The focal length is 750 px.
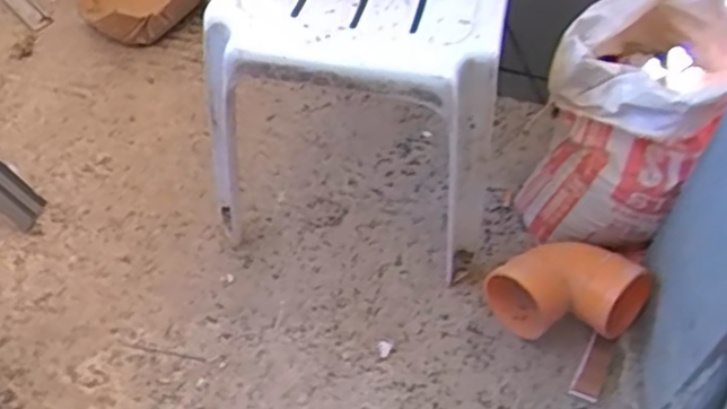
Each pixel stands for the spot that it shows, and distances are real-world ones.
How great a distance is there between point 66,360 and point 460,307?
0.604m

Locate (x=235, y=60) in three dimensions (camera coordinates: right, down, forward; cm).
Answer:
(-15.6, -17.6, 91.2)

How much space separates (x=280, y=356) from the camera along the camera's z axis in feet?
3.729

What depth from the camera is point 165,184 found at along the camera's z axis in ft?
4.315

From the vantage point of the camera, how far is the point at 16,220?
4.102 feet

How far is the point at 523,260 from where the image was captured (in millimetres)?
1105

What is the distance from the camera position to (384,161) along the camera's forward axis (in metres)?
1.363

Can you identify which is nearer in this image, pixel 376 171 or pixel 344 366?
pixel 344 366

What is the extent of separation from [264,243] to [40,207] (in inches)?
15.41

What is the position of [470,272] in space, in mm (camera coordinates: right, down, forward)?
(169, 108, 1186)

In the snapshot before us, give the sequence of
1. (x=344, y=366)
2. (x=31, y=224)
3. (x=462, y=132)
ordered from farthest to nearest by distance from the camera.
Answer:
1. (x=31, y=224)
2. (x=344, y=366)
3. (x=462, y=132)

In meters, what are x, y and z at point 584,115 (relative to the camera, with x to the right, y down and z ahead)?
(0.305, -0.122, 1.032)

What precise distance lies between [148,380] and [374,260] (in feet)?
1.297

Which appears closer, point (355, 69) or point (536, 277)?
point (355, 69)

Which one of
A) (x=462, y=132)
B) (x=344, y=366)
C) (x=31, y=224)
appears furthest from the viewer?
(x=31, y=224)

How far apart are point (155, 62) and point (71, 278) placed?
50.1 centimetres

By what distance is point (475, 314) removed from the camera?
1.160 metres

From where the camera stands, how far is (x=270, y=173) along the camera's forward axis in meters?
1.327

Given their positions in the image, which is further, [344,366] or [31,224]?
[31,224]

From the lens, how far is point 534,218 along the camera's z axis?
121.0 cm

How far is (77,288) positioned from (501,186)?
745 millimetres

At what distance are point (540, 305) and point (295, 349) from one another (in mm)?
374

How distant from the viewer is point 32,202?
1.265 meters
